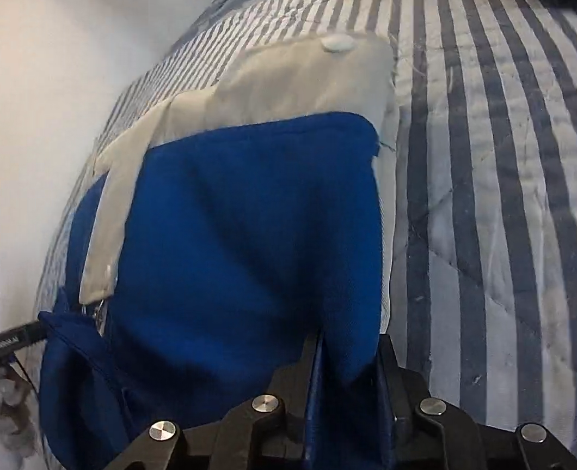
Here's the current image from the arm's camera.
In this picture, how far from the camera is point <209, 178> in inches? From the lens, point <209, 178> is about 6.4 inches away.
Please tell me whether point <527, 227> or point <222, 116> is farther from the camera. Of the pair point <527, 227> and point <222, 116>, the one farther out is point <222, 116>.
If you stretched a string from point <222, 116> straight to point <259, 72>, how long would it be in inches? The estimated distance from point <259, 72> to point <222, 116> is 1.3 inches.
